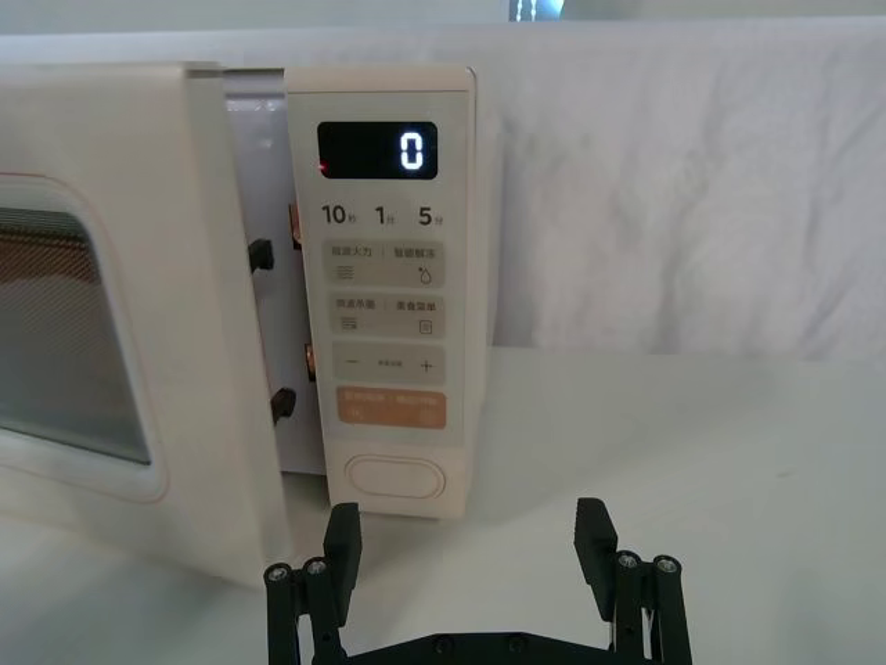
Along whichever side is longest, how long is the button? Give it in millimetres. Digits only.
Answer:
58
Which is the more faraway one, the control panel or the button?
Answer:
button
